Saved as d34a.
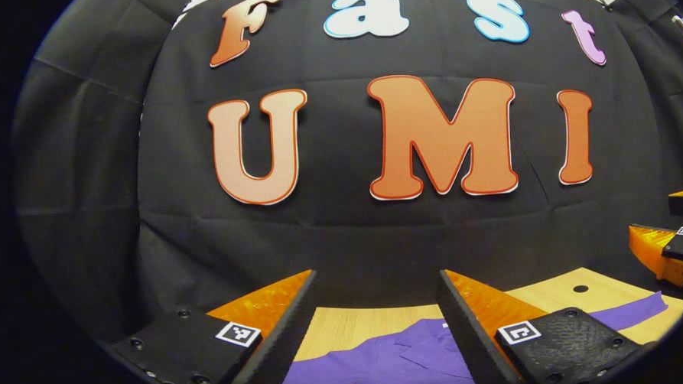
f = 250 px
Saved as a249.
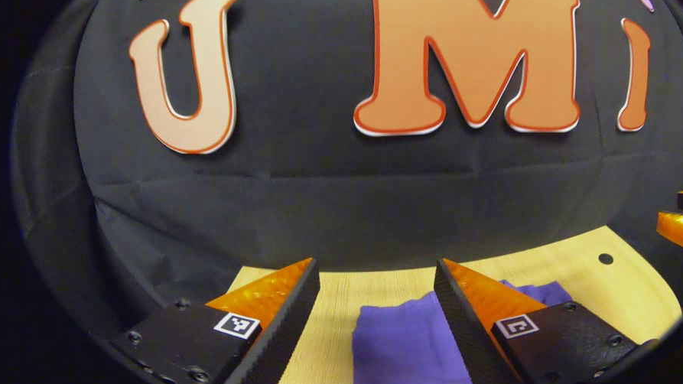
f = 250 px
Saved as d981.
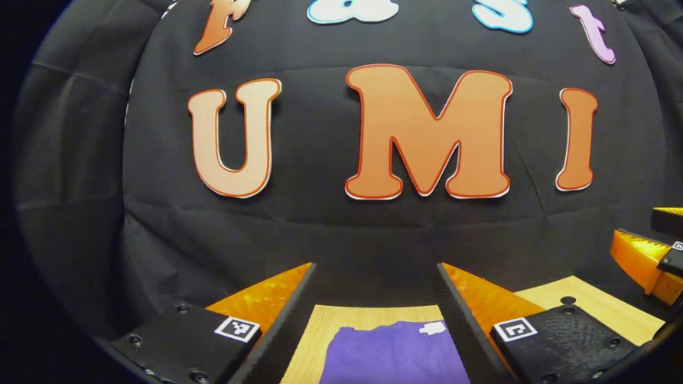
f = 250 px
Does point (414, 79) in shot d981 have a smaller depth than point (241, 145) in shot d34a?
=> Yes
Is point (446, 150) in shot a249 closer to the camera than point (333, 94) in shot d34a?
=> Yes
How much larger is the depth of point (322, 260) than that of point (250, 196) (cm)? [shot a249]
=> About 11.3 cm
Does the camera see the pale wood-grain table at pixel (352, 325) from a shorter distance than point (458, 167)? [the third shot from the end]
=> No
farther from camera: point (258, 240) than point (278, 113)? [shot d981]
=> Yes
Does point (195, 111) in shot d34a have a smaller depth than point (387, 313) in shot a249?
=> No
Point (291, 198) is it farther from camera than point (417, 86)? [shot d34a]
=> Yes
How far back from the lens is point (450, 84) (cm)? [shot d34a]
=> About 51.5 cm
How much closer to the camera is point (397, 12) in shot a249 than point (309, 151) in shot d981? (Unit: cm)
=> 30.0 cm
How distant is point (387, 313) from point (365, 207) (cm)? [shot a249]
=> About 25.9 cm
